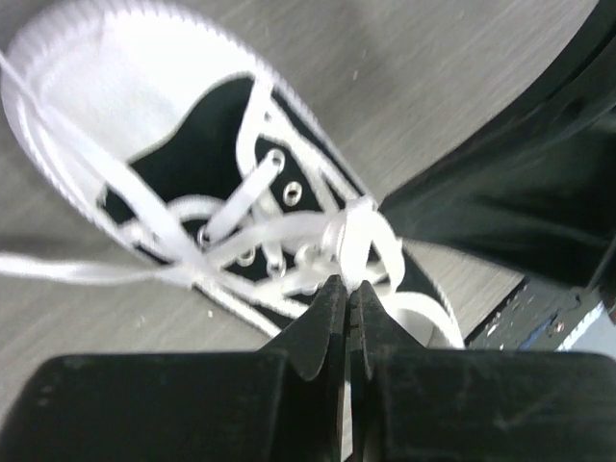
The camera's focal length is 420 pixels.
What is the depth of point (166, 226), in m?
0.15
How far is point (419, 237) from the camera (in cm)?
16.0
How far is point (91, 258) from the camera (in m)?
0.19
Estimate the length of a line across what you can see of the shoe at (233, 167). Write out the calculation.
True size ≈ 9.8 cm
Opposite edges: (204, 295), (258, 57)
Apparent size = √((258 − 204)² + (295 − 57)²) = 244 px
